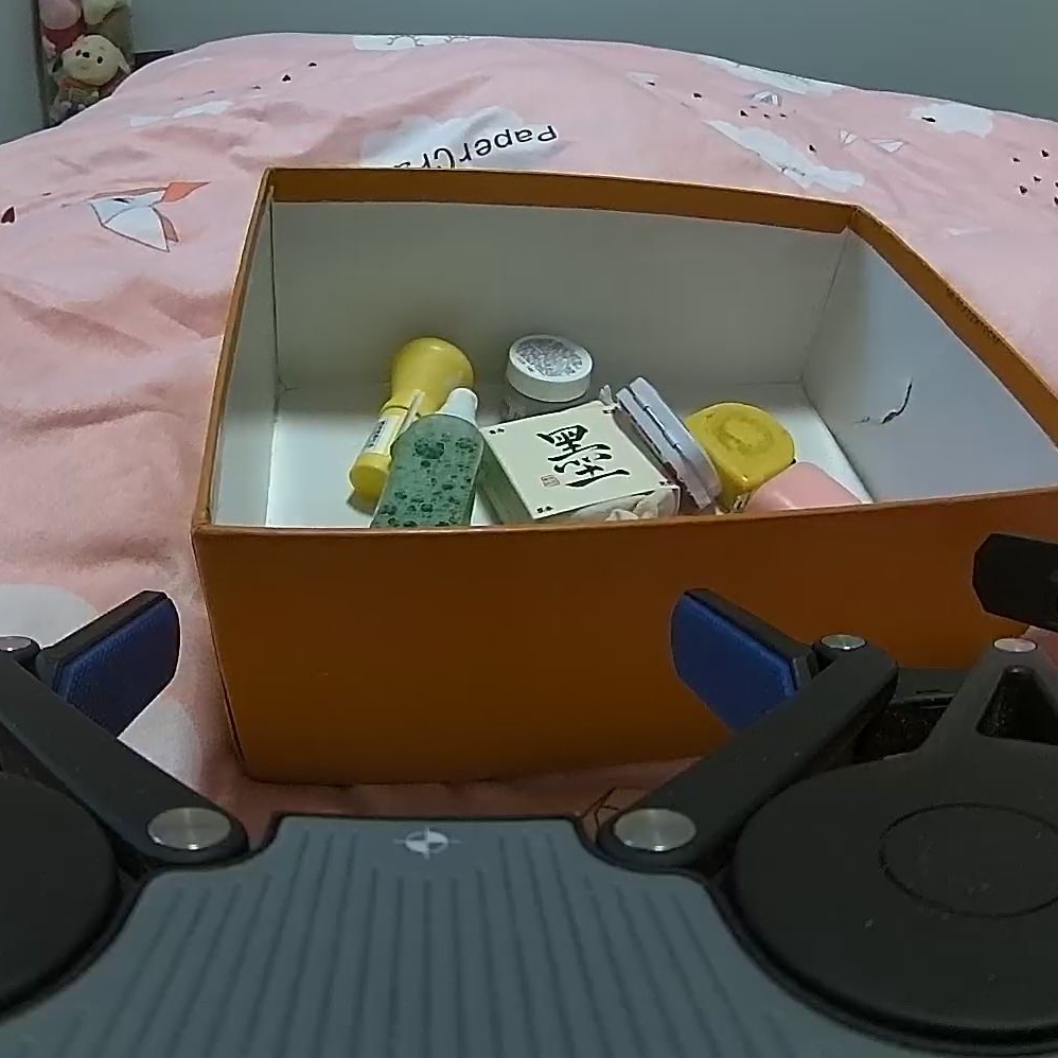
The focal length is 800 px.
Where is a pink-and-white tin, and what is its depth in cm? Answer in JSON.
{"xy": [658, 444], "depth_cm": 31.0}
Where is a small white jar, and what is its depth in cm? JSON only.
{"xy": [549, 376], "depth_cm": 35.2}
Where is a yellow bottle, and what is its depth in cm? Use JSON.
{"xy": [417, 392], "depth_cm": 34.1}
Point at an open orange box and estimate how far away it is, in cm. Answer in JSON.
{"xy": [475, 647], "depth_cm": 18.8}
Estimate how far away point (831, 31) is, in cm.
182.7
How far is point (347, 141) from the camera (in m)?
0.65
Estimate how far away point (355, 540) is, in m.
0.16
